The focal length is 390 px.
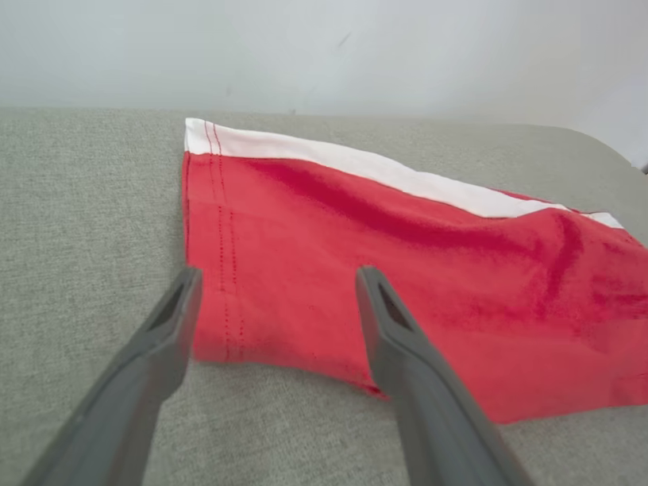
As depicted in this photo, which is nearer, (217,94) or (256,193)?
(256,193)

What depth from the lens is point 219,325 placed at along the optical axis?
139mm

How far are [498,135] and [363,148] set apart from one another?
186mm

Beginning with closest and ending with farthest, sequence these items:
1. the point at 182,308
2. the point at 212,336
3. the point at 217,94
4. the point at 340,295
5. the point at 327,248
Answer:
the point at 182,308 → the point at 212,336 → the point at 340,295 → the point at 327,248 → the point at 217,94

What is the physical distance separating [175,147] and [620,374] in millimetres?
254

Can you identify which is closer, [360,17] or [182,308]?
[182,308]

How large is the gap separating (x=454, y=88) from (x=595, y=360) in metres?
0.492

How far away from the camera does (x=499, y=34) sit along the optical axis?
0.549 m

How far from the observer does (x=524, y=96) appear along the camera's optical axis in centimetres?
68.8

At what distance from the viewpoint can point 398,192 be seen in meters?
0.233

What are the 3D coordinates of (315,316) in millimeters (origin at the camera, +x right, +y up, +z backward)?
(-4, -29, -156)

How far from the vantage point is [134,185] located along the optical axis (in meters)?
0.179

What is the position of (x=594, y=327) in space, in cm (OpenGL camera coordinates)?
(13.9, -4.4, -21.7)

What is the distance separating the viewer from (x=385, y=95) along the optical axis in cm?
54.0

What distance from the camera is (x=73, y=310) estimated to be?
0.128m

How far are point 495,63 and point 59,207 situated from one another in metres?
0.621

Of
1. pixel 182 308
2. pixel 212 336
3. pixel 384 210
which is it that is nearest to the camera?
pixel 182 308

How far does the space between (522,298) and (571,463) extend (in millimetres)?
75

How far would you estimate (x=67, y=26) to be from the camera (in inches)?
11.40

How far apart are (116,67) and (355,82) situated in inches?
11.24

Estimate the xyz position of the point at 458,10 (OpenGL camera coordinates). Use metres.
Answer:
(0.161, 0.282, -0.484)

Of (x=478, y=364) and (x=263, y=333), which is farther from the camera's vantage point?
(x=478, y=364)

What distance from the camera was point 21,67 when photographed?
0.293 metres
